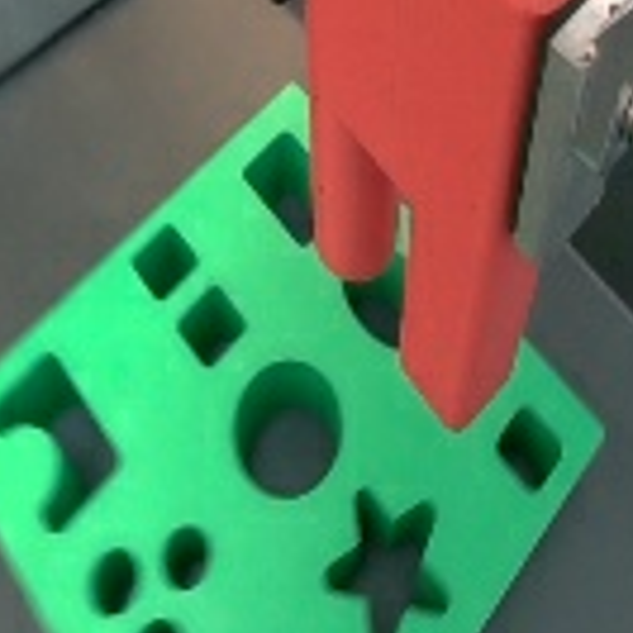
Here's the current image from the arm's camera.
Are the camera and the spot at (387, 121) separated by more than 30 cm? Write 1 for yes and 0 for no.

0

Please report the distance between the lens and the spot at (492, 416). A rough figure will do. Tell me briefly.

Its depth is about 36 cm.

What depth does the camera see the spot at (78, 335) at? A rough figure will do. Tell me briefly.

Roughly 39 cm.

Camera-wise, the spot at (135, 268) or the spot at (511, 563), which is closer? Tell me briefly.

The spot at (511, 563) is the nearer one.

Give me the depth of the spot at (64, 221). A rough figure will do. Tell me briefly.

I'd estimate 47 cm.

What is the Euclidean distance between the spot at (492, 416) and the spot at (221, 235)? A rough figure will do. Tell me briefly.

Somewhere around 16 cm.

